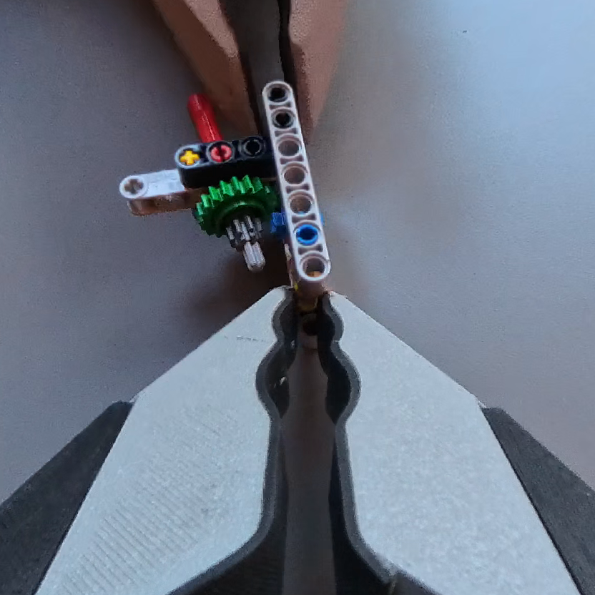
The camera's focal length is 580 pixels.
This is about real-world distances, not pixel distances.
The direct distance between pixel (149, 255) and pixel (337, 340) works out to 102 mm.
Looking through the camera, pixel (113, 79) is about 232 mm away.
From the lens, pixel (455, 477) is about 80 mm away.
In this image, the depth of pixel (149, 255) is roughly 194 mm.
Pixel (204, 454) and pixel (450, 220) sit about 103 mm from each other.
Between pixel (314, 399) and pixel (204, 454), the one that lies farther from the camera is pixel (314, 399).
